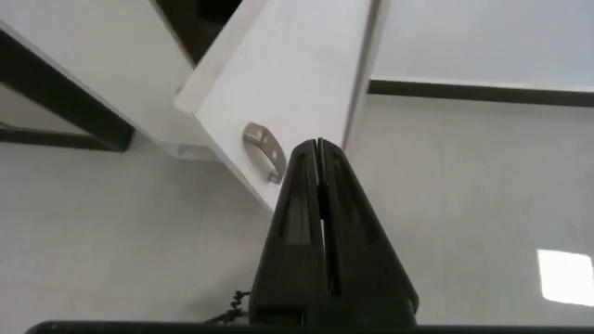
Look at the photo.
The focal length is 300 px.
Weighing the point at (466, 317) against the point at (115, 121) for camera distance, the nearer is the point at (466, 317).
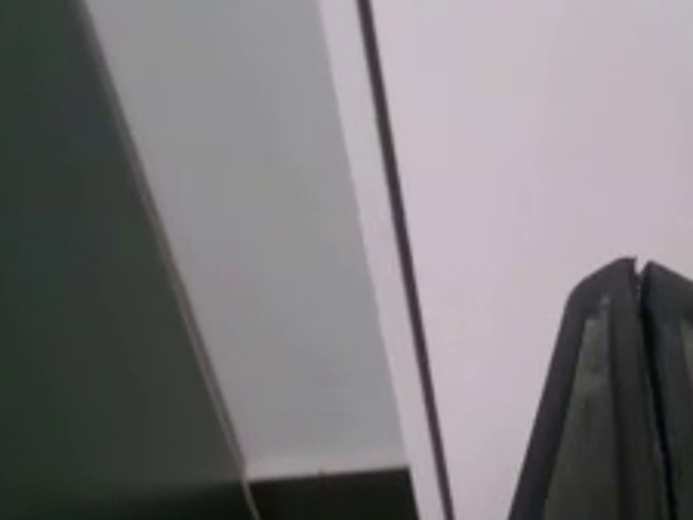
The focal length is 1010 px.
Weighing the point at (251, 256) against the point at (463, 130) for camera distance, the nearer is the point at (463, 130).
